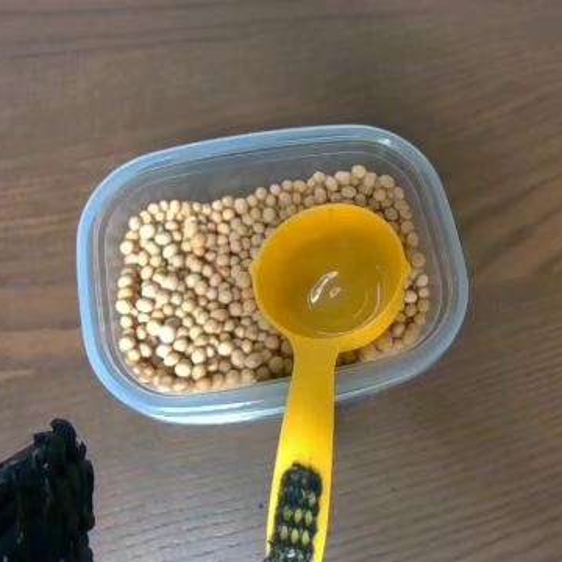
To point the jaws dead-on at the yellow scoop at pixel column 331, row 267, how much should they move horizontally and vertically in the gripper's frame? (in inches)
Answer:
Right: 0.1 in / down: 0.9 in
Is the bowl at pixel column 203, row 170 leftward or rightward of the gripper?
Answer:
Left
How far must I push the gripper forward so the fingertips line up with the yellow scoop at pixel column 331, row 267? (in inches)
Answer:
5.7 in
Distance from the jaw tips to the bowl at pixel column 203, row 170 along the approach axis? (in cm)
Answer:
15.9 cm
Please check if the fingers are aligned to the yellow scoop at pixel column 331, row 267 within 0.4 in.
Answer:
No
